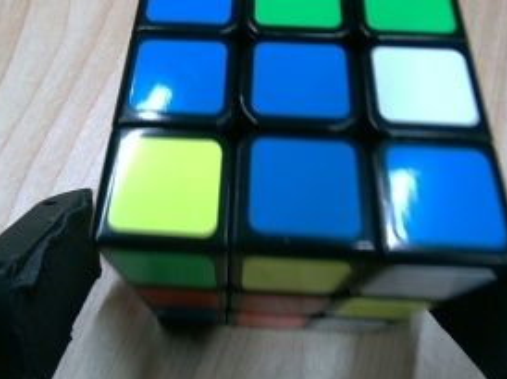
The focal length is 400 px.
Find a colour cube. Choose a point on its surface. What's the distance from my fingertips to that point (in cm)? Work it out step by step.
Where the fingertips would meet: pixel (259, 229), depth ~ 11.2 cm
Colour cube: pixel (304, 209), depth ~ 5.4 cm
Forward = object depth - fingertip depth = 5.4 - 11.2 = -5.8 cm
Right of the fingertips ~ 0.1 cm
Down from the fingertips ~ -0.4 cm
Distance = sqrt(forward**2 + right**2 + down**2) = sqrt((-5.8)**2 + 0.1**2 + (-0.4)**2) = 5.8 cm
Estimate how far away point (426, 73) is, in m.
0.06
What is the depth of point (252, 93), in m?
0.06
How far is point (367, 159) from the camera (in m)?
0.06
